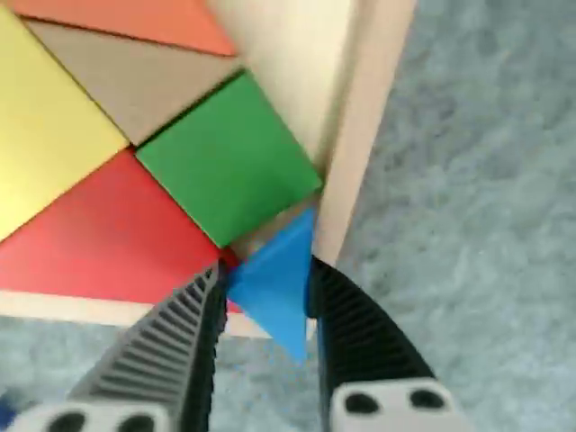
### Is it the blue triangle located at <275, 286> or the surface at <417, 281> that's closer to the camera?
the blue triangle located at <275, 286>

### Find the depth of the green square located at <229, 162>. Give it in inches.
about 4.2 inches

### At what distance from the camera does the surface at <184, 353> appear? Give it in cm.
about 8.8 centimeters

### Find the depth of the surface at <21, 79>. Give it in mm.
about 93 millimeters

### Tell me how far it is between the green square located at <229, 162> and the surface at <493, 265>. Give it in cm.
about 9.7 centimeters

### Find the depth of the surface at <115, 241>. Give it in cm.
about 11.4 centimeters

